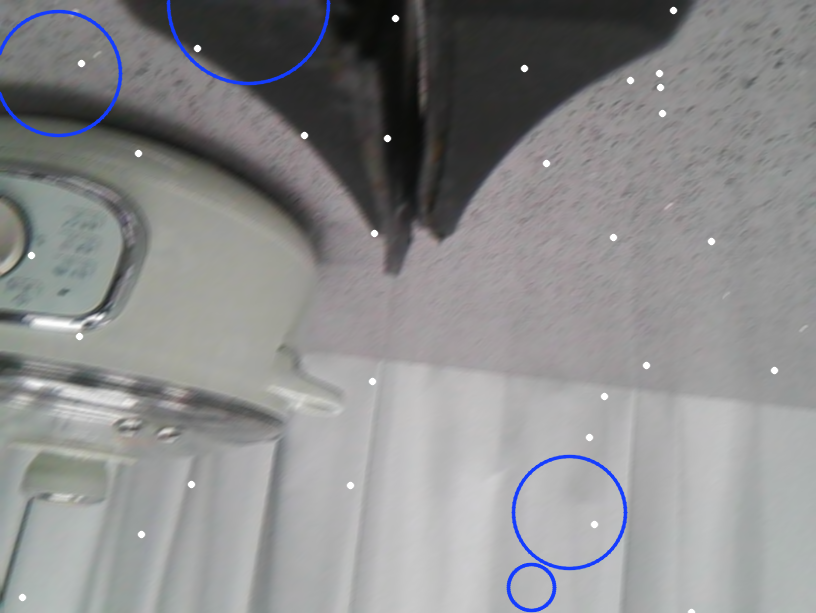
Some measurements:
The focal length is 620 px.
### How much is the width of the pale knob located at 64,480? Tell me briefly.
2.7cm, roughly.

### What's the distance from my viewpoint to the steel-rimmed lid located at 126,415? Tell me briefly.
Roughly 30.8cm from the viewpoint.

